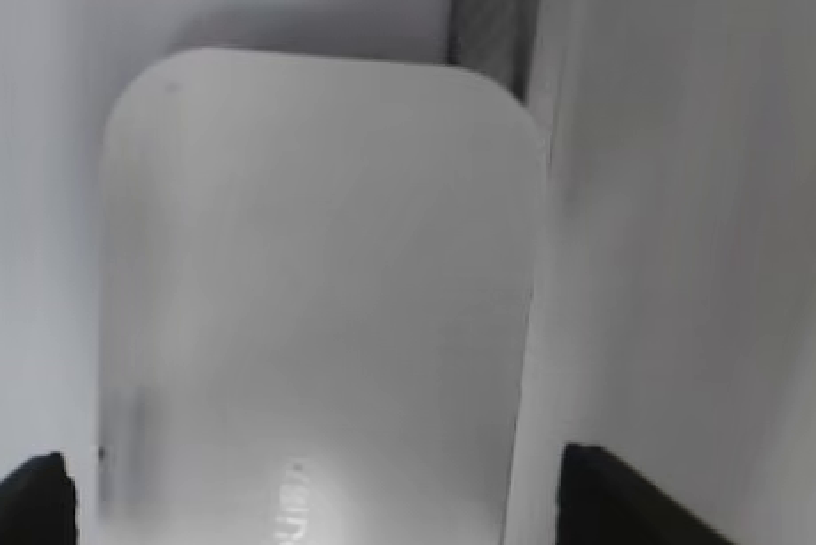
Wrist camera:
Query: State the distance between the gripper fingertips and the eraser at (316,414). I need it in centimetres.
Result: Approximately 1.9 cm
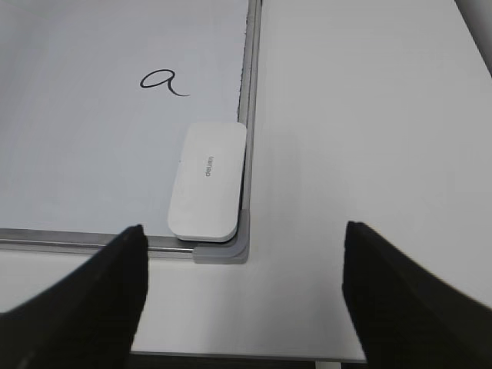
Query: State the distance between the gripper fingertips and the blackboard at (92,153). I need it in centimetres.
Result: Approximately 33.3 cm
